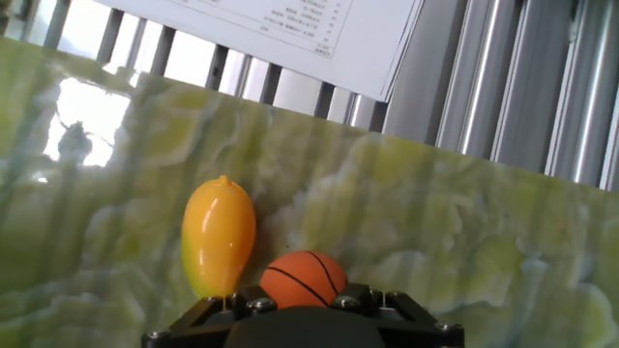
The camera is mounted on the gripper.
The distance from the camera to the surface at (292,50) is 311 millimetres.
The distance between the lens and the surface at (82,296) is 297 millimetres.
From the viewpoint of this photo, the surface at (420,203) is 301 millimetres away.
